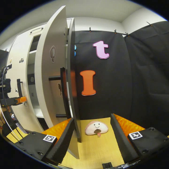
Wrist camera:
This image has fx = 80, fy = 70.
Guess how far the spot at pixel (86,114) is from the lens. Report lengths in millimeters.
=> 635mm.
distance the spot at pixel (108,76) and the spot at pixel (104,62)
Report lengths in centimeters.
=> 14.8cm.
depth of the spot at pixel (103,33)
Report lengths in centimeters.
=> 60.8cm.
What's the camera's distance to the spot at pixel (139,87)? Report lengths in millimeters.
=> 668mm.
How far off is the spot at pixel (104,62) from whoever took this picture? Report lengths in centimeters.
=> 63.3cm.
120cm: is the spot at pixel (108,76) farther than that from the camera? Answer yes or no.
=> No.
